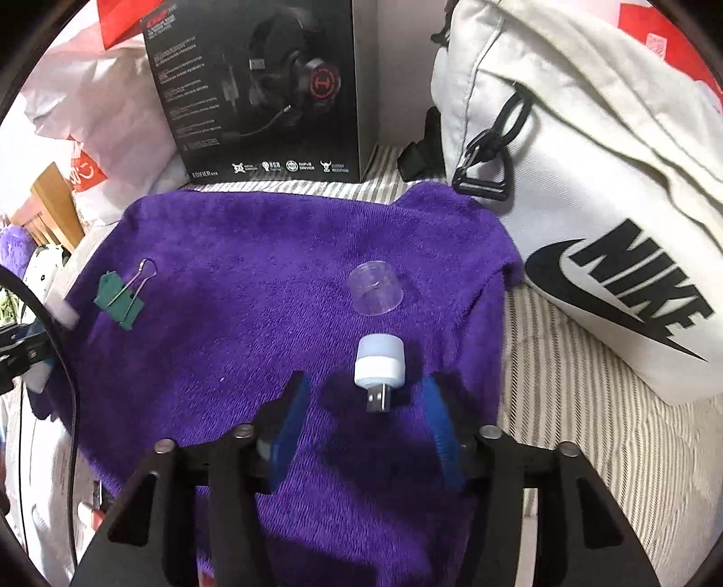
<question>What's the depth of point (421, 190) in this frame? Use a full sentence.</question>
<answer>The distance between the lens and point (421, 190) is 16.6 cm.</answer>
<question>Length of the straight line joining point (195, 290) and point (307, 133)? Use a full sentence.</question>
<answer>The vector from point (195, 290) to point (307, 133) has a length of 15.8 cm.</answer>
<question>Range to point (442, 298)? Use a full sentence.</question>
<answer>Along the camera's viewing axis, point (442, 298) is 15.3 cm out.</answer>
<question>Estimate the distance between the camera and point (446, 291). Use a full sentence.</question>
<answer>The estimated depth of point (446, 291) from the camera is 15.2 cm.</answer>
<question>Roughly how far is point (526, 336) from point (421, 190) in the actual scene? Use a full sentence.</question>
<answer>The vector from point (526, 336) to point (421, 190) has a length of 11.5 cm.</answer>
<question>Tell me which of point (526, 336) and point (307, 133) sits nearer to the lens. Use a full sentence.</question>
<answer>Of point (526, 336) and point (307, 133), nearest the camera position is point (526, 336).</answer>
<question>Depth of point (195, 290) from the viewer? Use a full sentence.</question>
<answer>Point (195, 290) lies at roughly 17.3 cm from the camera.</answer>
<question>i need the depth for point (385, 102)
Use a full sentence.</question>
<answer>From the look of it, point (385, 102) is 24.0 cm from the camera.</answer>
